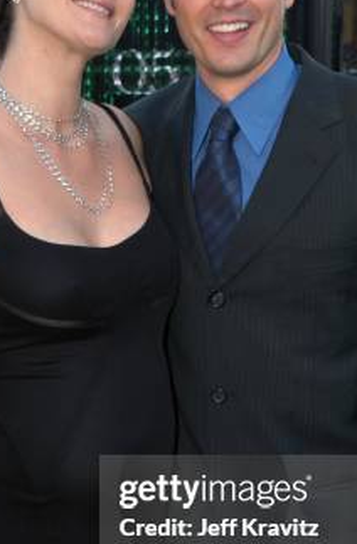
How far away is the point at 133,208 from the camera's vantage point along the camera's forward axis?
8.17 ft

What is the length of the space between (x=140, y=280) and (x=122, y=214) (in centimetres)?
18

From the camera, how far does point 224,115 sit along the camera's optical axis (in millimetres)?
2485

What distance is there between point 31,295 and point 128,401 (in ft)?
0.88

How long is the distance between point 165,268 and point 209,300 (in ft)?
0.32

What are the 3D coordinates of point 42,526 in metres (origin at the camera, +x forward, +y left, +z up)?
(2.32, 0.24, -0.45)

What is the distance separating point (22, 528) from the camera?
7.58 feet

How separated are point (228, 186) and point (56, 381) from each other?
1.63ft

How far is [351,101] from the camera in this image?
8.02 ft

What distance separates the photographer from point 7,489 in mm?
2302

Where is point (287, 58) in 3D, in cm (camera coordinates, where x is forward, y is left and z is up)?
(257, -21, 42)

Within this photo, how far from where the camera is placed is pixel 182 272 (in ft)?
7.99

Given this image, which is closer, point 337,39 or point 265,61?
point 265,61

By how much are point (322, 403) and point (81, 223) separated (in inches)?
21.5

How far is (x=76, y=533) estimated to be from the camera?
7.66ft

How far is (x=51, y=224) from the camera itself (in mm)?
2306

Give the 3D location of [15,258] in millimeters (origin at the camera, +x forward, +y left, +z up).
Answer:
(2229, 276, 23)

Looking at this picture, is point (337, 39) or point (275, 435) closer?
point (275, 435)

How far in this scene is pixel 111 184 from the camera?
2.51 m

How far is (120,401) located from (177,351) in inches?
7.5
